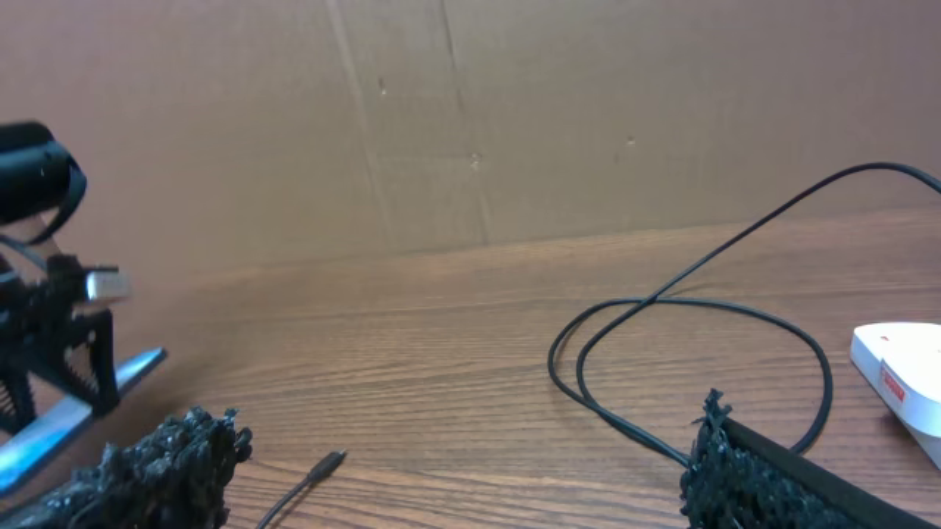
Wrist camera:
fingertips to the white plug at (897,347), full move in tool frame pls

right 27.6 centimeters / down 10.5 centimeters / forward 18.4 centimeters

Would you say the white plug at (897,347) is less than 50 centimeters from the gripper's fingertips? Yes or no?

yes

